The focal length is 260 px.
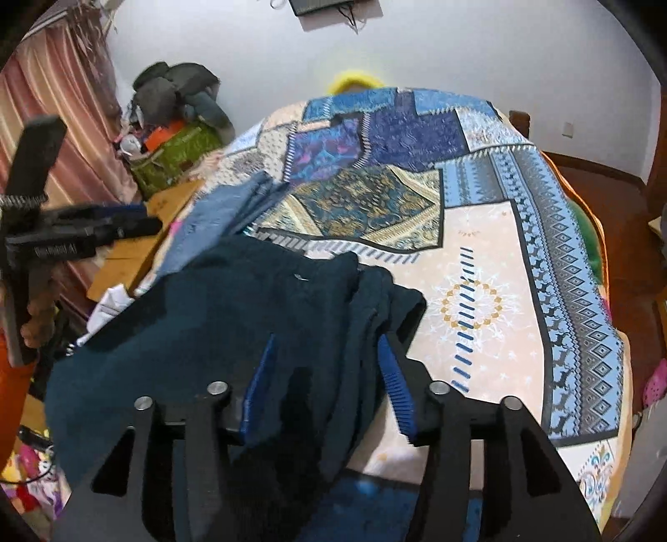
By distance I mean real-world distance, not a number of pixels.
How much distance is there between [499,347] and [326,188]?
29.5 cm

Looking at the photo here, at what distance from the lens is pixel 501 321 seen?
162 mm

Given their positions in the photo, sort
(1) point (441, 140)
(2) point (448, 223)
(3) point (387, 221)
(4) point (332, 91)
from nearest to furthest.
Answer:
(2) point (448, 223)
(3) point (387, 221)
(1) point (441, 140)
(4) point (332, 91)

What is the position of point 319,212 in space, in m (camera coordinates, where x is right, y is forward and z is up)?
(-0.009, 0.325, 0.082)

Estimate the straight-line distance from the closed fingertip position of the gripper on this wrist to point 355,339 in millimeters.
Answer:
28

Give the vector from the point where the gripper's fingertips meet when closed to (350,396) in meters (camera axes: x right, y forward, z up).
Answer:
(0.013, 0.002, -0.030)

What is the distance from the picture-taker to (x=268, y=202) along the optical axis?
40.4 cm

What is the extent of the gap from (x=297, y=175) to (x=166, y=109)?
120.7cm

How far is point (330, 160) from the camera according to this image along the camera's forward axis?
1.627 feet

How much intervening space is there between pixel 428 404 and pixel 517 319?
0.471 feet

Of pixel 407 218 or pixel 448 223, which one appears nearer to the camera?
pixel 448 223

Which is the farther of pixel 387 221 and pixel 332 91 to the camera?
pixel 332 91

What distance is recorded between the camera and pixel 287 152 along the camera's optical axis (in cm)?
56.6

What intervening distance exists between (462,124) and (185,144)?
4.926 ft

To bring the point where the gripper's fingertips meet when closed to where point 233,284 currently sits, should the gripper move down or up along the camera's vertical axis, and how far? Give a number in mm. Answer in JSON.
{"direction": "up", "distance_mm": 31}

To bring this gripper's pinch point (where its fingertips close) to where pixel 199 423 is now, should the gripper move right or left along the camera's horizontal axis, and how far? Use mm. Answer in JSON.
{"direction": "left", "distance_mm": 37}

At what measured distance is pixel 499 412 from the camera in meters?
0.060

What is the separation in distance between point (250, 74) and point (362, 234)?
58.32 inches

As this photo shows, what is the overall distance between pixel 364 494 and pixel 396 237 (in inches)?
10.20

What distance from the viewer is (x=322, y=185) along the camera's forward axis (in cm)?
35.8

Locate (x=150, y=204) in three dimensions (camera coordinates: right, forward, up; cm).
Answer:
(-67.4, 79.7, 27.4)

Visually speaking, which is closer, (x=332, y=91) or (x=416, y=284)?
(x=416, y=284)

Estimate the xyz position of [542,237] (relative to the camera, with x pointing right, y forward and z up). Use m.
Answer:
(0.228, 0.198, 0.041)

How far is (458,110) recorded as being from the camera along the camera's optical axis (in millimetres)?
381

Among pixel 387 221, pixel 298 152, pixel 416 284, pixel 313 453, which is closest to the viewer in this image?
pixel 313 453

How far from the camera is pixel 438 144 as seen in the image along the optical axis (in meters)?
0.383

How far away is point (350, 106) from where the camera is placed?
0.549 meters
